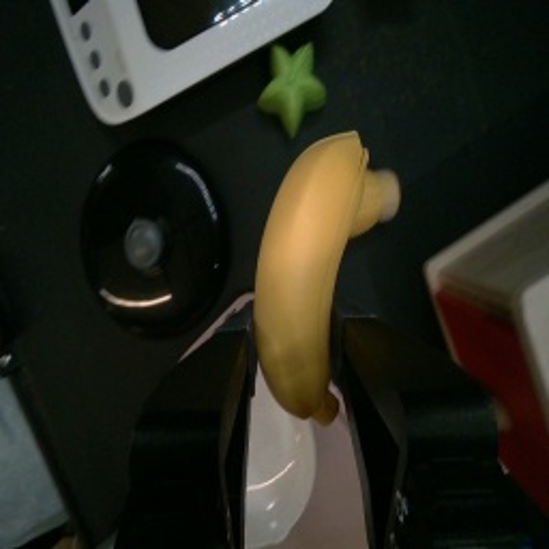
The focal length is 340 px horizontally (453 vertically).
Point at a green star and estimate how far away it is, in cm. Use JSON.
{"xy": [290, 86], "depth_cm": 22.6}
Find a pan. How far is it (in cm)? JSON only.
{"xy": [262, 477], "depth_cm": 25.1}
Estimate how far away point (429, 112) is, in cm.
25.5
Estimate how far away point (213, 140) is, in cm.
24.8
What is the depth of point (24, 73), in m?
0.24
